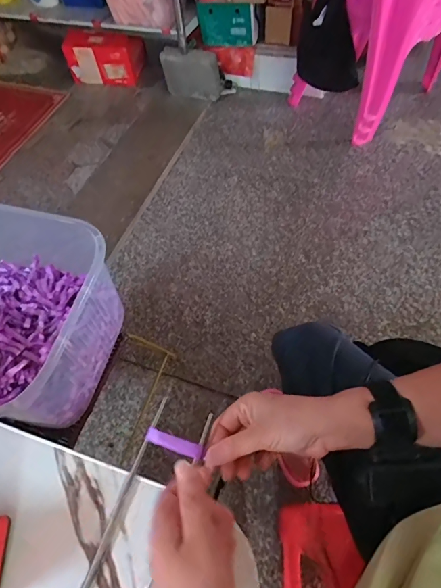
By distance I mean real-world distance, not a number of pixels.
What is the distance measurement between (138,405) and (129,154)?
1.15 m

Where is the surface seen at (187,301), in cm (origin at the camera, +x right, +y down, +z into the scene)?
(-11.1, 2.6, 131.3)

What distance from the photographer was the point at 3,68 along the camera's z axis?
89.58 inches

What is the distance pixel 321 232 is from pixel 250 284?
339mm

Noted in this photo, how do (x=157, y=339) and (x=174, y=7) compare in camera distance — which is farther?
(x=174, y=7)

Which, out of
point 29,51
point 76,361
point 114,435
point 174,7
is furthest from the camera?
point 29,51

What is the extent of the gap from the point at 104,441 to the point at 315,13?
173.1 cm

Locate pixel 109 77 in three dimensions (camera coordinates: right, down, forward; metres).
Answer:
(-0.606, -1.183, 2.092)

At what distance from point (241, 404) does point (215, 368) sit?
811 millimetres

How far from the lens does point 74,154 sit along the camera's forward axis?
5.959 ft

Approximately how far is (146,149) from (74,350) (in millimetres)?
1309

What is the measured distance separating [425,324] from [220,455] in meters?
1.03

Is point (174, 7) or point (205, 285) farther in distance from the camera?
point (174, 7)

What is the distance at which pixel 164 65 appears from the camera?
76.70 inches

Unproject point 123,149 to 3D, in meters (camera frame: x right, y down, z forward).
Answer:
(-0.442, -0.659, 1.757)

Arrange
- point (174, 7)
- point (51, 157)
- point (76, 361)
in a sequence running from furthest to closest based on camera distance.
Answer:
point (51, 157)
point (174, 7)
point (76, 361)

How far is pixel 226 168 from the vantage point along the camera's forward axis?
168.7 centimetres

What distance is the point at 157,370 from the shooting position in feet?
3.83

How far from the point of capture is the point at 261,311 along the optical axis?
1.26 meters

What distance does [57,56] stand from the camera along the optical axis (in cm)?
222.3

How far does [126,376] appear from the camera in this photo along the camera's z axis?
3.901 feet

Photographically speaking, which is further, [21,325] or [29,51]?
[29,51]

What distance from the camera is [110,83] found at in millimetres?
2091
